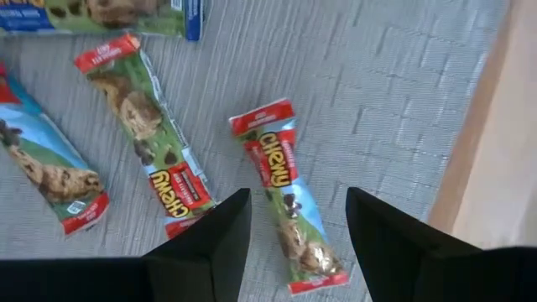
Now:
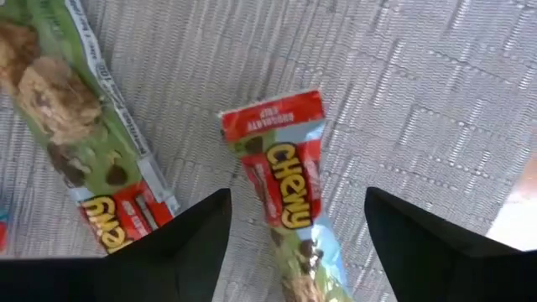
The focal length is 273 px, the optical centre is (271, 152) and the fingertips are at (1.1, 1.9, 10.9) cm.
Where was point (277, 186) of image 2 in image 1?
[266, 160]
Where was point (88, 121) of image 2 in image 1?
[154, 126]
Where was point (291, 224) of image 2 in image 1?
[277, 184]
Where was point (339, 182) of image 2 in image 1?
[314, 162]
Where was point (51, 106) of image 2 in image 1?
[136, 118]
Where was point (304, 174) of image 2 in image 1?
[283, 151]
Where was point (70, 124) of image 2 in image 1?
[145, 128]
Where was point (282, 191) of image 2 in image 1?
[269, 162]
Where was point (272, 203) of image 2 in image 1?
[264, 172]
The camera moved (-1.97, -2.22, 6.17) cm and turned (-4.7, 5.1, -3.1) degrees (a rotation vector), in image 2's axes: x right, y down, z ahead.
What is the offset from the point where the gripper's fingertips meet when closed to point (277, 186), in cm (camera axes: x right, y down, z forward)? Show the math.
Match in image 1: (266, 160)
Lens distortion: small
Without the rotation = (266, 160) rotated by (4.7, -5.1, 3.1) degrees = (242, 137)
Parallax in y = 137 - 186 = -49 px
Pixels from centre = 137 - 152 = -15 px
Depth = (focal length × move down - pixels from centre × move ahead) / parallax = (273 × (-2.22) - (-15) × 6.17) / (-49) = (-606.06 - (-92.55)) / (-49) = -513.51 / (-49) = 10.5 cm
Right of the camera = (x - centre x) × depth / focal length = (277 - 271) × 10.5 / 273 = 0.2 cm
Down from the camera = (y - centre y) × depth / focal length = (186 - 152) × 10.5 / 273 = 1.3 cm
Offset = (right, down, depth) - fingertips = (0.2, 1.3, 10.5) - (1.1, 1.9, 10.9) = (-0.9, -0.6, -0.4) cm
Between the fingers? yes
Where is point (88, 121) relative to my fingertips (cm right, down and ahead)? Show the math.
Match in image 1: (154, 126)
Lens distortion: small
Without the rotation = (154, 126) rotated by (4.7, -5.1, 3.1) degrees = (125, 94)
Parallax in x = 125 - 88 = 37 px
Pixels from centre = 125 - 271 = -146 px
Depth = (focal length × move right - pixels from centre × move ahead) / parallax = (273 × (-1.97) - (-146) × 6.17) / 37 = (-537.81 - (-900.82)) / 37 = 363.01 / 37 = 9.8 cm
Right of the camera = (x - centre x) × depth / focal length = (88 - 271) × 9.8 / 273 = -6.6 cm
Down from the camera = (y - centre y) × depth / focal length = (121 - 152) × 9.8 / 273 = -1.1 cm
Offset = (right, down, depth) - fingertips = (-6.6, -1.1, 9.8) - (1.1, 1.9, 10.9) = (-7.7, -3.0, -1.1) cm
Between the fingers? no
